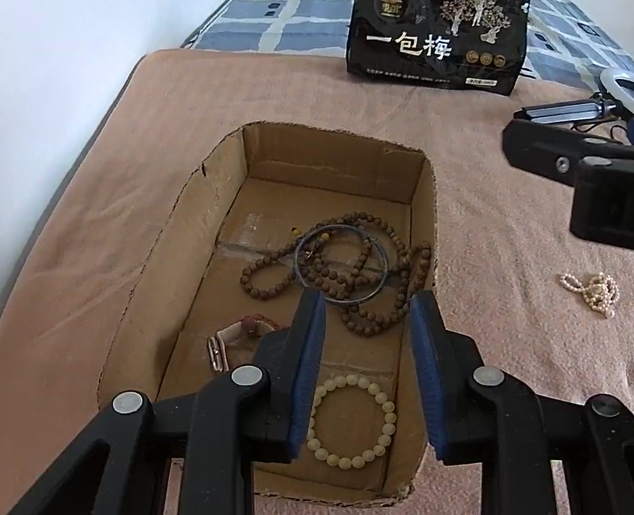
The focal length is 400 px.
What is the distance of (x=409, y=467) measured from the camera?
0.177 meters

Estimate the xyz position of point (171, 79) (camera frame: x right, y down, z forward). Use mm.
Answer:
(-196, -221, 453)

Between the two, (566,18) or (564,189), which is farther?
(566,18)

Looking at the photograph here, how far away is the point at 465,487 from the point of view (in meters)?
0.211

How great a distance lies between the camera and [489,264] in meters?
0.310

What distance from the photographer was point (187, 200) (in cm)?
27.4

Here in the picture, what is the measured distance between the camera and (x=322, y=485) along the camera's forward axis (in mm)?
210

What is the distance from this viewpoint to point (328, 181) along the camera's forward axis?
0.343m

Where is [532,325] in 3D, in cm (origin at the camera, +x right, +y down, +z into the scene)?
(16.5, 5.8, 27.5)

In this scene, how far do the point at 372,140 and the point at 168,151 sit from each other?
0.217 meters

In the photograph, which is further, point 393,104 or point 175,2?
point 175,2

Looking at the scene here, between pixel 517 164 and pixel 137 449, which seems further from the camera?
pixel 517 164

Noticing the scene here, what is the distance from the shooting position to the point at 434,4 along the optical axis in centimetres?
39.6

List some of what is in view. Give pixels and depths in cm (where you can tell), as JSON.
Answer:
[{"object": "cream bead bracelet", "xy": [352, 419]}, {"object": "brown bead necklace", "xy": [267, 274]}, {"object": "black snack bag", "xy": [438, 35], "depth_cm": 41.8}, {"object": "dark bangle", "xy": [342, 268]}, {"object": "pearl necklace", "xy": [591, 293]}, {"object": "watch", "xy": [233, 340], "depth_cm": 26.4}]

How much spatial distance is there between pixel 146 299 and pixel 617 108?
2.160 ft

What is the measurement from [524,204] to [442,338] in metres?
0.315

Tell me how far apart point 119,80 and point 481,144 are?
0.465m

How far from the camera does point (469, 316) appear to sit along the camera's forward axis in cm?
28.3
